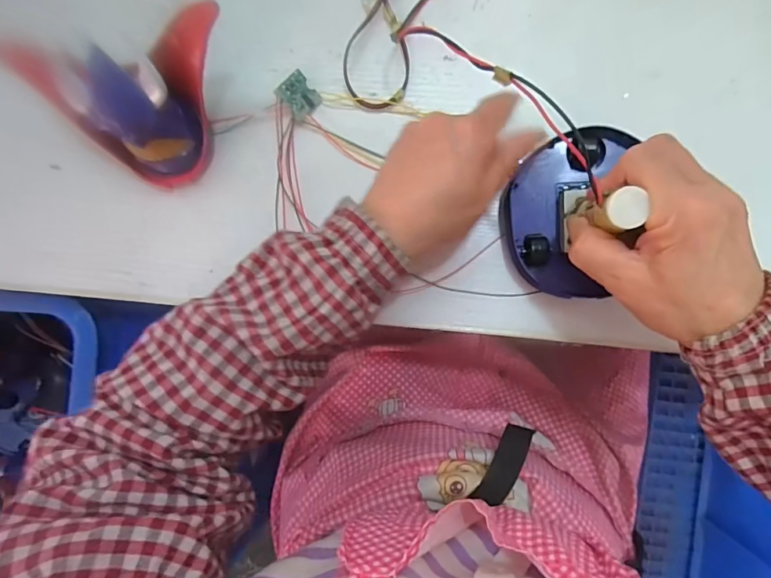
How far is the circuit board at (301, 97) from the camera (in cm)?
31.5
